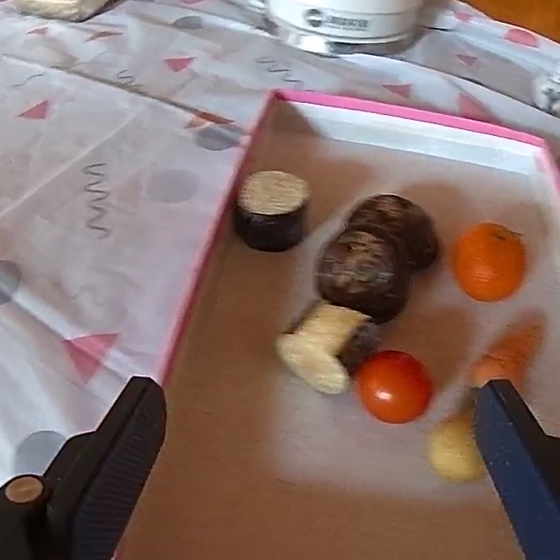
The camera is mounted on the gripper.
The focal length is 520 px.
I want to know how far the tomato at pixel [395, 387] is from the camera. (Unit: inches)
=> About 7.5 in from the camera.
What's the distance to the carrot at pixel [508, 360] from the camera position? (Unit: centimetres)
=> 20.6 cm or so.
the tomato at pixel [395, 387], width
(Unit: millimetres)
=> I'd estimate 27 mm.
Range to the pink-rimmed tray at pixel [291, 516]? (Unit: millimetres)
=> It's 171 mm away.
